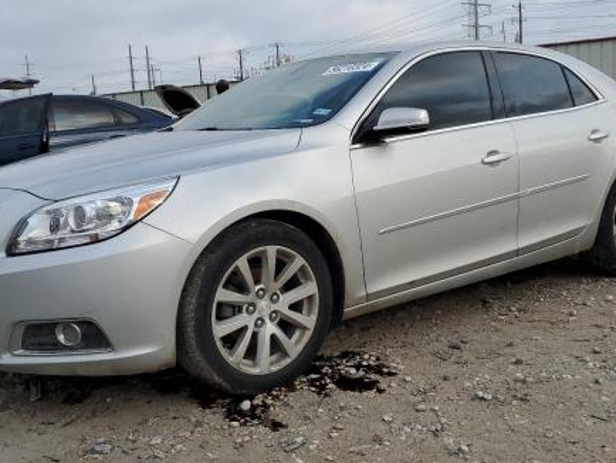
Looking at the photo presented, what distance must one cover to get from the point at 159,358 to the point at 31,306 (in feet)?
1.66

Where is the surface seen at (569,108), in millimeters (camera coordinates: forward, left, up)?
(4594, -1524, 715)

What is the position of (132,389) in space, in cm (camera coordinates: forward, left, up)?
(345, 76, -69)

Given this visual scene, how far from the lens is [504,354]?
3740 mm

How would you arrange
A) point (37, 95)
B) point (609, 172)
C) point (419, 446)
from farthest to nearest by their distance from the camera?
point (37, 95), point (609, 172), point (419, 446)

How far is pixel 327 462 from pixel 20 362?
1.21 metres

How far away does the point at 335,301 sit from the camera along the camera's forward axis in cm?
356

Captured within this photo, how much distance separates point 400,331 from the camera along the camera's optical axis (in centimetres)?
413

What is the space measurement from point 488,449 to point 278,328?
0.99m

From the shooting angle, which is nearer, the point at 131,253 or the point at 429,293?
the point at 131,253

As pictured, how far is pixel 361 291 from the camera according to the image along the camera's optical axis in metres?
3.57

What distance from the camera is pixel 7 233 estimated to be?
3008 millimetres

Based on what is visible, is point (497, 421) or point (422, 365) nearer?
point (497, 421)

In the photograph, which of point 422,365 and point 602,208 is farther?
point 602,208

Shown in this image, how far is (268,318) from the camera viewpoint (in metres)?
3.28

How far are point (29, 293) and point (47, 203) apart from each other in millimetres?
348

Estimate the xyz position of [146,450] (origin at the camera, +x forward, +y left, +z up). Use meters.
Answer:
(2.90, 0.59, -0.80)

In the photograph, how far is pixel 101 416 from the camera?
321 centimetres

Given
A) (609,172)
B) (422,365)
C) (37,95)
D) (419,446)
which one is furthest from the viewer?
(37,95)

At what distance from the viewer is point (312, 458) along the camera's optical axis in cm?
279

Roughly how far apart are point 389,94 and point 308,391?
146 cm

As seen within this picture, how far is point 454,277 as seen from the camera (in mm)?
3958

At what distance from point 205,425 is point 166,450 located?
0.73 feet
